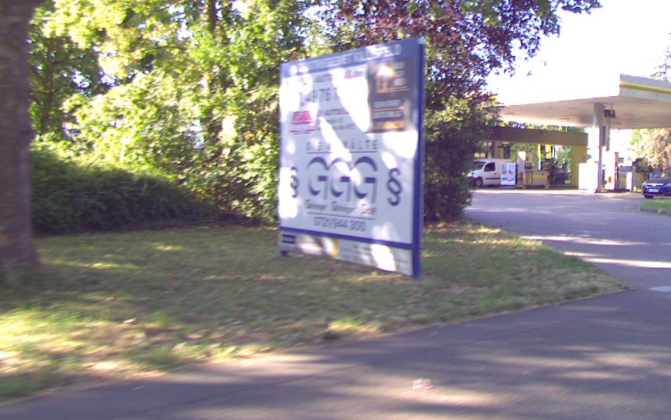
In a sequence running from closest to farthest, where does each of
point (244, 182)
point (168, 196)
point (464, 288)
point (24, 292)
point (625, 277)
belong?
1. point (24, 292)
2. point (464, 288)
3. point (625, 277)
4. point (168, 196)
5. point (244, 182)

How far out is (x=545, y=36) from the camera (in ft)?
60.7

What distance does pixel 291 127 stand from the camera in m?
10.6

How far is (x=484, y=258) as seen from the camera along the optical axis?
10.4m

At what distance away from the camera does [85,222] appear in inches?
572

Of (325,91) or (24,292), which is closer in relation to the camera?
(24,292)

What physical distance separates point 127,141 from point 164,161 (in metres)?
2.46

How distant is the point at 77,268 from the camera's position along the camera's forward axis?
30.0 feet

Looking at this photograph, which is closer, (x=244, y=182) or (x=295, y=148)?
(x=295, y=148)

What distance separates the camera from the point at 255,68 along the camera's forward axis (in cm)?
1625

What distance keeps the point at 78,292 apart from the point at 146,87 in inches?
400

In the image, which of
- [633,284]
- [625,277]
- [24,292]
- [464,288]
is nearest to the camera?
[24,292]

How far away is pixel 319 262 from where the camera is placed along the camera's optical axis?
9.98 metres

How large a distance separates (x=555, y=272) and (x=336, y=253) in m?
3.01

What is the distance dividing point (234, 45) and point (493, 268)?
10630 mm

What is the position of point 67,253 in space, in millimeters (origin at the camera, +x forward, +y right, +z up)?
(11362, -4250, -658)

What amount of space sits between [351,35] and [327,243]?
7340mm

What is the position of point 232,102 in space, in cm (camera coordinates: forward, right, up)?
(1493, -218, 223)

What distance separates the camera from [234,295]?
304 inches

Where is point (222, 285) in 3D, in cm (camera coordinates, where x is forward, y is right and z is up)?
(828, -131, -84)

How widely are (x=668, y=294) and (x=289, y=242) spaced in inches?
211

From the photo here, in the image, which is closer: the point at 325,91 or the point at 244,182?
the point at 325,91

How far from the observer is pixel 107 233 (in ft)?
46.0
